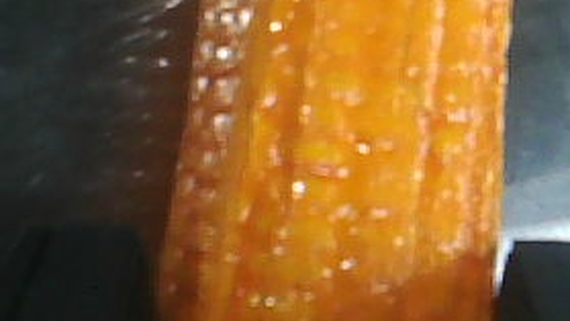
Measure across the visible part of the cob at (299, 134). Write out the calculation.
Physical span ≈ 3.7 cm
Edges: (186, 124), (503, 154)
Span in pixels = sqrt((503 - 186)^2 + (154 - 124)^2) = 318 px
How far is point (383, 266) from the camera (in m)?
0.10
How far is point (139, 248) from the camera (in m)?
0.11
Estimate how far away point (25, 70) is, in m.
0.14
